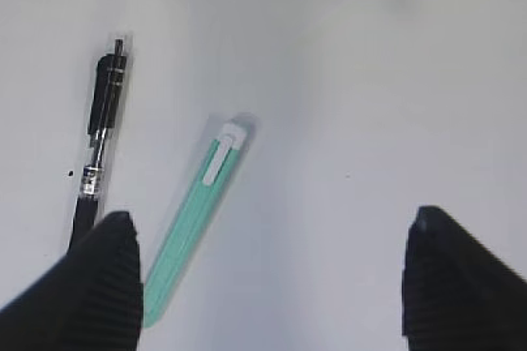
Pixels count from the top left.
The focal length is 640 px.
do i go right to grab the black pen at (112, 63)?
No.

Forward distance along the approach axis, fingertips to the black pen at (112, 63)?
0.242 metres.

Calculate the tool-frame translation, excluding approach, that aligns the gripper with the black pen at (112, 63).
Left 0.084 metres / down 0.062 metres.

